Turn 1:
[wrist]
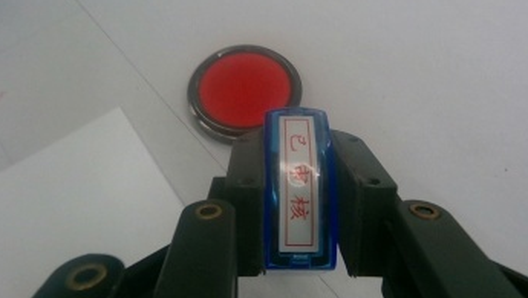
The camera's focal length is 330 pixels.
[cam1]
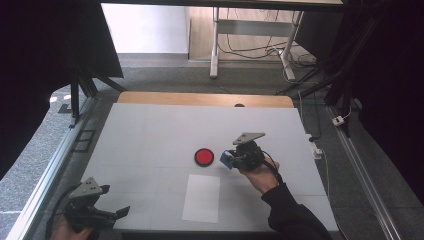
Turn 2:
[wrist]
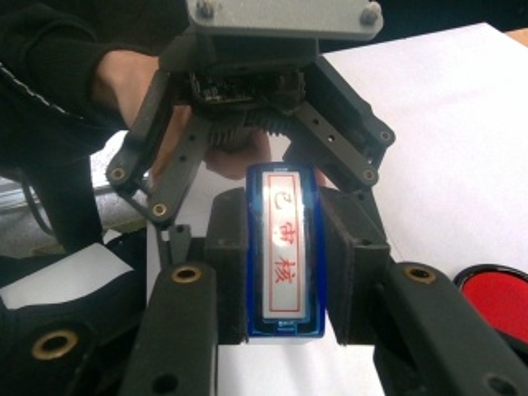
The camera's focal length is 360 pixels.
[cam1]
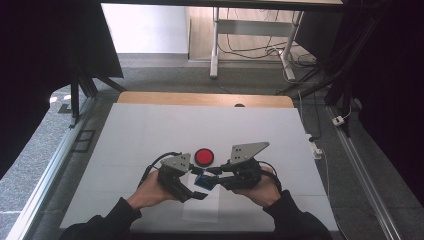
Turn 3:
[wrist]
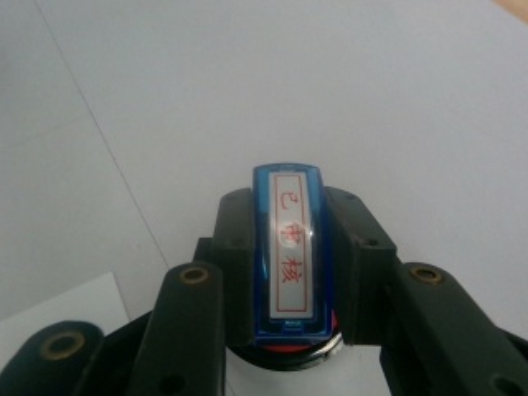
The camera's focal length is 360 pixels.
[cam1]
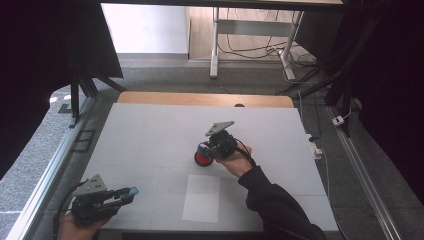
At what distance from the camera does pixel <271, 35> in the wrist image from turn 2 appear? 4.2 in
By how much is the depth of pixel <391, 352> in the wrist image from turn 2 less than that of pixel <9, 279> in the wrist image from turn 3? 3.7 in
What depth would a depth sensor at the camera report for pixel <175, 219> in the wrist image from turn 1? 7.0 in
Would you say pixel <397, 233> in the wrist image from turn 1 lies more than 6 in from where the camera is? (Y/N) N
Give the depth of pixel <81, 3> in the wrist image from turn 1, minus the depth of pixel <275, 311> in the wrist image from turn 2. 6.6 in
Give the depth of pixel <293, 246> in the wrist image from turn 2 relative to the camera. 3.5 in
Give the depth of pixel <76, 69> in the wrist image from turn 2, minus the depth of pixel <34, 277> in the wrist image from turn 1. 2.7 in
